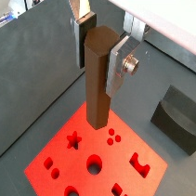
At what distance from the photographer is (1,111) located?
14.55 inches

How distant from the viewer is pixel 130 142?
35.2cm

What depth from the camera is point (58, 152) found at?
13.18 inches

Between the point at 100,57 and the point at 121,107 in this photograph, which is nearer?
the point at 100,57

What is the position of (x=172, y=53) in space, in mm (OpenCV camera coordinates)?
(281, -126, 567)

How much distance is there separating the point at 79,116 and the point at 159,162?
20.6cm

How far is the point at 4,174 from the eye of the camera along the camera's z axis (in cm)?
35.4

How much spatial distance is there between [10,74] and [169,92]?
46.4cm

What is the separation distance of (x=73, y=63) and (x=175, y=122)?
329 millimetres

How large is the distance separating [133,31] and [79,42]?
0.055m

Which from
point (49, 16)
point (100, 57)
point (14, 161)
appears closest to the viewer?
point (100, 57)

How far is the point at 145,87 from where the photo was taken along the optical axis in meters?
0.496

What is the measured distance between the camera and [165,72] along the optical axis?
53.2cm

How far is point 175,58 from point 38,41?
0.486 meters

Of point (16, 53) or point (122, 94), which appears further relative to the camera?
point (122, 94)

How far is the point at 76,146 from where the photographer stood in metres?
0.388

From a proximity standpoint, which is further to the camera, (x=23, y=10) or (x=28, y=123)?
(x=23, y=10)

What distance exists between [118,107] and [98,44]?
338mm

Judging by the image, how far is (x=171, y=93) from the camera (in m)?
0.454

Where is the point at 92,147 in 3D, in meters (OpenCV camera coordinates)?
(-0.013, 0.088, 0.344)

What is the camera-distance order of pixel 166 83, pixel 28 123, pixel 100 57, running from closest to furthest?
pixel 100 57 → pixel 28 123 → pixel 166 83

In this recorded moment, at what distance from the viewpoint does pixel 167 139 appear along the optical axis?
1.354 ft

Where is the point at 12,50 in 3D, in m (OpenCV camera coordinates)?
(-0.234, -0.097, 0.384)
